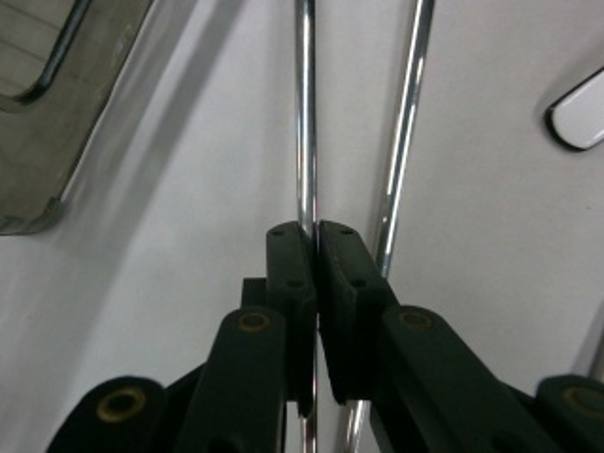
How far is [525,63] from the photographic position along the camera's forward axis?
0.422 feet

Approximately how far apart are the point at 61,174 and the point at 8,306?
0.045m

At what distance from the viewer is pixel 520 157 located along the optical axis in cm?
12.8

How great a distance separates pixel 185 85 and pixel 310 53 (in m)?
0.039

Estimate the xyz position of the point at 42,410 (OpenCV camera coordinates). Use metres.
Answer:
(-0.079, 0.056, 0.119)

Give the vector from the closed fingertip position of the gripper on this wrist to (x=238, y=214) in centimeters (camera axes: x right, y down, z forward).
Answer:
(-2.1, -1.1, 0.9)

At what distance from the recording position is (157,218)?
12.1cm

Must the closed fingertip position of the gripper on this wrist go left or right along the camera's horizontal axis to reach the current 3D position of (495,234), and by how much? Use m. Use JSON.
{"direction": "right", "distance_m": 0.056}

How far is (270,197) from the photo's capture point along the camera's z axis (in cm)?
12.4

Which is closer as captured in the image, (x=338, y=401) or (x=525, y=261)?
(x=338, y=401)

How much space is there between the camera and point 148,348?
0.121 m

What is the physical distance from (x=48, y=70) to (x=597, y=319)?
16.5 centimetres

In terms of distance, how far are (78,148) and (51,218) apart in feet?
0.075

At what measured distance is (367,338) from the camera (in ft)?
0.250

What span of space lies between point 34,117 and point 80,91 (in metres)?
0.017

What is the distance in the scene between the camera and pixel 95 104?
0.112 metres

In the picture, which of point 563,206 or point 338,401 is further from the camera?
point 563,206

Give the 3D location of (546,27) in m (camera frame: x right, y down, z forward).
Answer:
(0.074, -0.061, 0.129)

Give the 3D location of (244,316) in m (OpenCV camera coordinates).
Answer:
(-0.010, 0.016, 0.071)

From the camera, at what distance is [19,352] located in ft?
0.388

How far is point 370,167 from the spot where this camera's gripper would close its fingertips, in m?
0.034

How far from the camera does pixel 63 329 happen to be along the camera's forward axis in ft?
0.392

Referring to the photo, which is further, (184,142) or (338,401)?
(184,142)

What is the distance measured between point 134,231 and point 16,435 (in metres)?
0.072

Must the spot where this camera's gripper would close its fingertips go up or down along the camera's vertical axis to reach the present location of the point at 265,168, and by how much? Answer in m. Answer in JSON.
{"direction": "up", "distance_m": 0.025}
